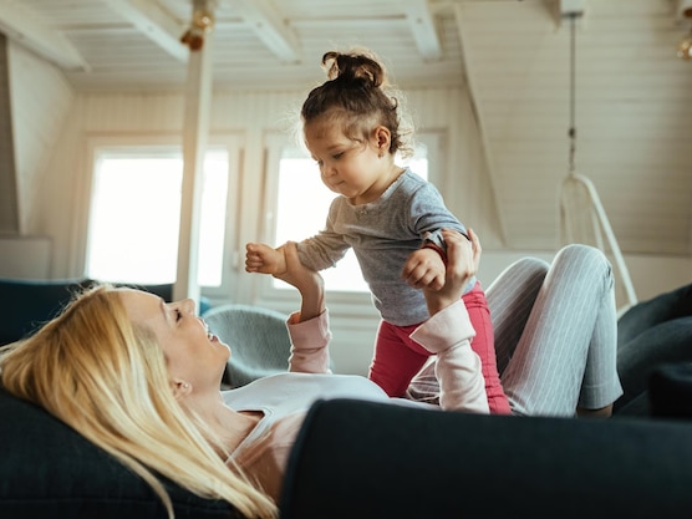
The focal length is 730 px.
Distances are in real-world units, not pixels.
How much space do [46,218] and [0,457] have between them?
17.6ft

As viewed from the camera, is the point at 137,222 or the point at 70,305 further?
the point at 137,222

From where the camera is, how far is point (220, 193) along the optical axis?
17.9 feet

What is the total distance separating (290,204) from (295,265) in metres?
3.78

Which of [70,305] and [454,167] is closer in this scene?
[70,305]

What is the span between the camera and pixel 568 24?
4.10 meters

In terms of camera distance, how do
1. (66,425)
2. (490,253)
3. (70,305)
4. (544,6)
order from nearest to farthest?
(66,425), (70,305), (544,6), (490,253)

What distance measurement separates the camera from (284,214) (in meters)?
5.33

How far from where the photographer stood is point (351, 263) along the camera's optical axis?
5.19 metres

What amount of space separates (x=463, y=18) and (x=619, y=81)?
3.23 feet

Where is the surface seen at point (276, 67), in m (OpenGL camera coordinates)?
(-0.49, 1.35, -5.15)

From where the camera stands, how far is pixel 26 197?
5.58 meters

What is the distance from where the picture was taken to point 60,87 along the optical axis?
220 inches

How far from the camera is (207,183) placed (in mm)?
5474

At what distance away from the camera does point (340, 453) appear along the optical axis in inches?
23.2

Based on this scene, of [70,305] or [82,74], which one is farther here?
[82,74]

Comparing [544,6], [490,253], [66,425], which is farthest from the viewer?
[490,253]

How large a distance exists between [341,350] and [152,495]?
168 inches

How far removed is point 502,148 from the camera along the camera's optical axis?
4623mm

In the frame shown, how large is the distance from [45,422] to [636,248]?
449 centimetres

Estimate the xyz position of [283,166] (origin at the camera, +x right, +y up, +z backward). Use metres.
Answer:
(-0.46, 0.68, -5.35)

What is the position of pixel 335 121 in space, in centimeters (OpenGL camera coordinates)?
(-2, 28, -149)

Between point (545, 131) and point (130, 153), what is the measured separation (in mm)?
3140
